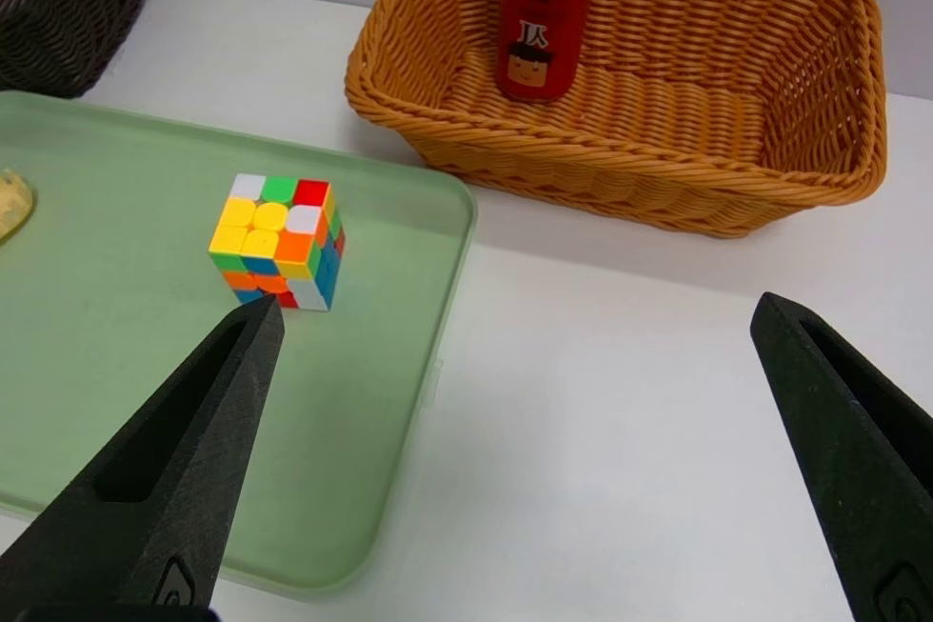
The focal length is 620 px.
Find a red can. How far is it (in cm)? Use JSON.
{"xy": [535, 80], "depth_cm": 41.9}
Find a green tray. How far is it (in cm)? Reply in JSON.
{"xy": [90, 301], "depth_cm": 38.0}
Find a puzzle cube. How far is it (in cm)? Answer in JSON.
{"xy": [277, 249], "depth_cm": 32.9}
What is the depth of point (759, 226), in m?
0.382
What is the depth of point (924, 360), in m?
0.363
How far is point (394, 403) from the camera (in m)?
0.350
